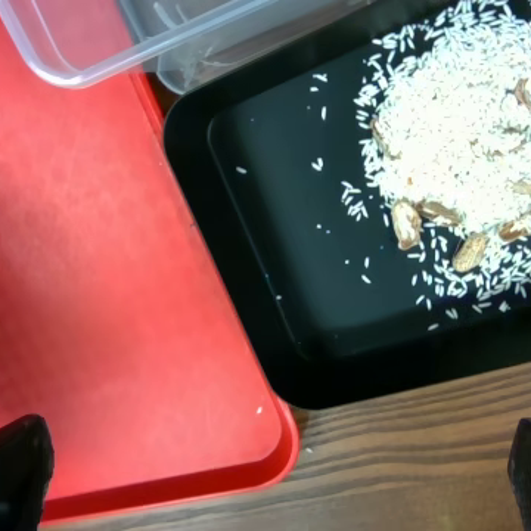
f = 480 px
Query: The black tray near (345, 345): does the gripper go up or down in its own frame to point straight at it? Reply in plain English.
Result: In gripper coordinates, the vertical direction toward the black tray near (345, 345) is down.
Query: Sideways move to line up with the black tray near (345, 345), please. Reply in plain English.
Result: The arm's lateral step to align the jaws with the black tray near (345, 345) is 4.0 cm right.
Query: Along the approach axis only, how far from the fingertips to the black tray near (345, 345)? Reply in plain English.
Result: Depth-wise, along the approach, the black tray near (345, 345) lies in front of the fingers by 18.0 cm.
